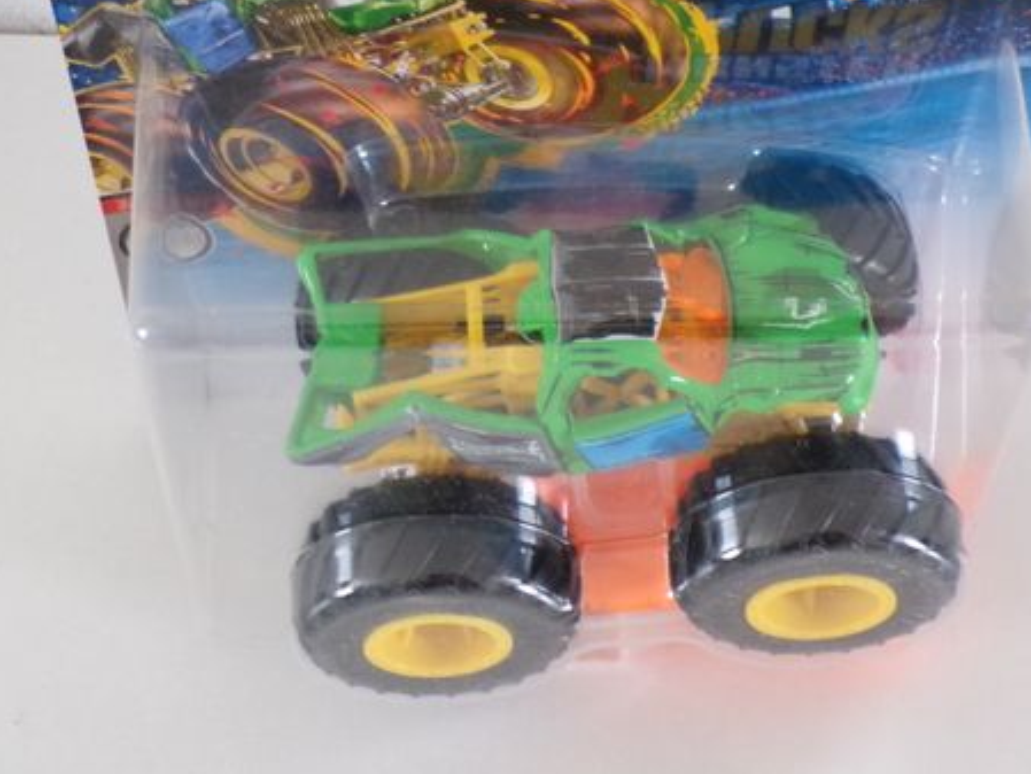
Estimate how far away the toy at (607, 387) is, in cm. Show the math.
Opposite edges: (298, 551), (963, 551)
Real size ≈ 9.3 cm
Size in the image = 963 - 298 = 665 px
Focal length ≈ 1950 px
Distance from the camera = focal length * real size / size in the image = 1950 * 9.3 / 665 = 27.3 cm
